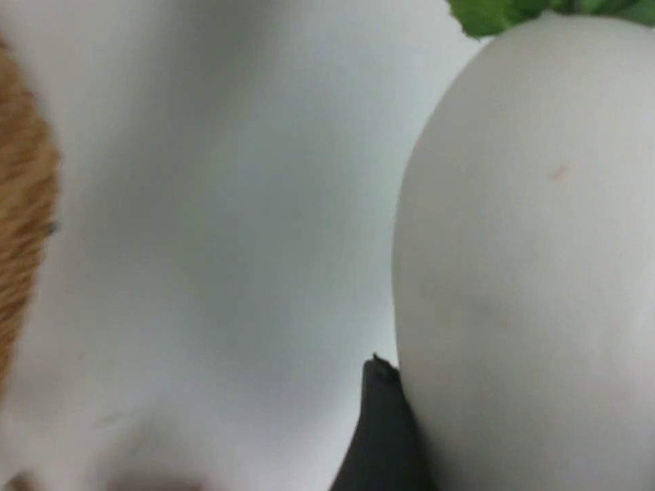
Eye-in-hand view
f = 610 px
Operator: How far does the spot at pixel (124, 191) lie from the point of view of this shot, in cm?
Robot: Approximately 17.1 centimeters.
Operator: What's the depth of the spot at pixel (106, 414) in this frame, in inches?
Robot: Approximately 7.5 inches.
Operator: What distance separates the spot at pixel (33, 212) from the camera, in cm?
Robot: Approximately 16.0 centimeters.
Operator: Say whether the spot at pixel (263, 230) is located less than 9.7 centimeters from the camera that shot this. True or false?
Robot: False.
